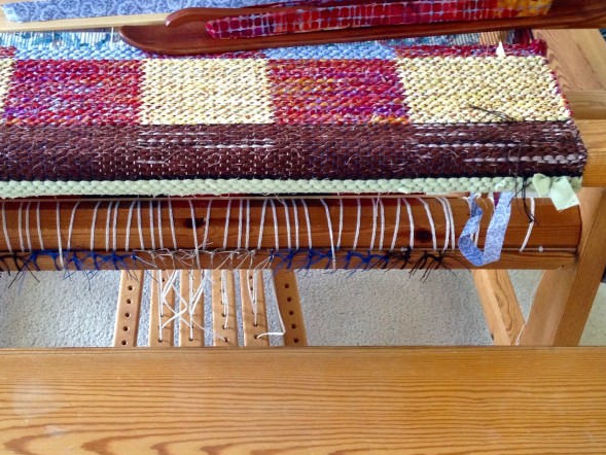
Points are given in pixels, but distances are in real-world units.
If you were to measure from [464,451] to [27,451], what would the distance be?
51 centimetres

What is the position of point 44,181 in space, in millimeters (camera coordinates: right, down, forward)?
(-259, -46, 827)

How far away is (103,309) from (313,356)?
1.06 metres

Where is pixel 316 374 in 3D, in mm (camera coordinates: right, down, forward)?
(17, 187, 1072)

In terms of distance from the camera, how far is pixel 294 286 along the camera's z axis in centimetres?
186

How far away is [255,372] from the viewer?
3.50 ft

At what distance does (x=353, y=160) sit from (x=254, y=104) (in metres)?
0.14

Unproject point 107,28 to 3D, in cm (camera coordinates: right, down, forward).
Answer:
(-24, -25, 104)

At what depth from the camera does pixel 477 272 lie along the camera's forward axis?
2037mm

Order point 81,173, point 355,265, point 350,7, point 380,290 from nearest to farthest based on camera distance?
point 81,173, point 350,7, point 355,265, point 380,290

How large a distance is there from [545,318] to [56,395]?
1001 millimetres

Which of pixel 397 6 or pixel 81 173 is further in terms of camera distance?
pixel 397 6

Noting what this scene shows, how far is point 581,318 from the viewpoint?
158 cm

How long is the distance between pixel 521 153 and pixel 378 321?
123 centimetres

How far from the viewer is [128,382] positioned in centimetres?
104

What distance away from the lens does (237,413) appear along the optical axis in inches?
40.1

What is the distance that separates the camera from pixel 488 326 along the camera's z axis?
2.07 meters

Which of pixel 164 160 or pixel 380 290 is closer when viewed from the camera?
pixel 164 160

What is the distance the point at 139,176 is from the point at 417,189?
0.28 metres

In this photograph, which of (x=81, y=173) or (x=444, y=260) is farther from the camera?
(x=444, y=260)

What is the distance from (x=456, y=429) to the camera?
1.03 metres

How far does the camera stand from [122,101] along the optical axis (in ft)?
3.00

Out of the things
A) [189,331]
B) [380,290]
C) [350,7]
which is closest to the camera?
[350,7]
